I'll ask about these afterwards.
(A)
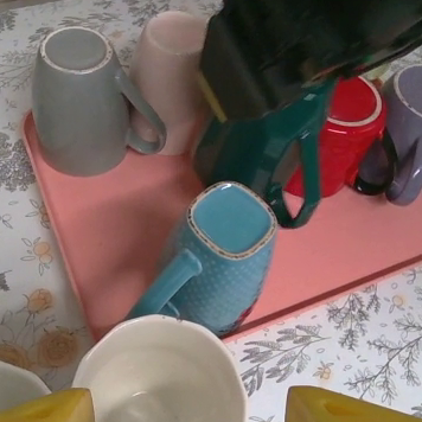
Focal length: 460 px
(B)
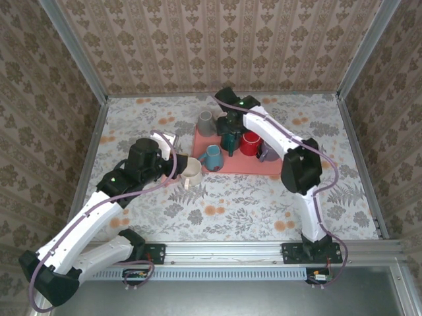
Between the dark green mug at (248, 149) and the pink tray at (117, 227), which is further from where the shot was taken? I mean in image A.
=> The pink tray
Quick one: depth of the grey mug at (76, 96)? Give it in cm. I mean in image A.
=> 33.4cm
